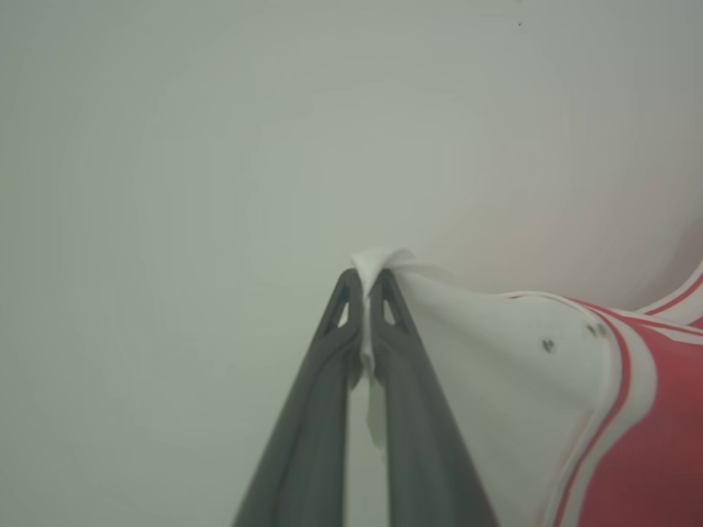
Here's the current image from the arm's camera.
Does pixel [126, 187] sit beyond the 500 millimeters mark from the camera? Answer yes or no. No
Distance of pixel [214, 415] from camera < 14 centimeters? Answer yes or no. No
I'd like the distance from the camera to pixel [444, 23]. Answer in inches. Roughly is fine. Around 9 inches.
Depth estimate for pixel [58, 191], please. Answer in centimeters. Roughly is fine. It's 26 centimeters away.
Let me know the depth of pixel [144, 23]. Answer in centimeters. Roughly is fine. 24 centimeters.
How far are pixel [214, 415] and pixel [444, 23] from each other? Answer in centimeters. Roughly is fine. ~34 centimeters
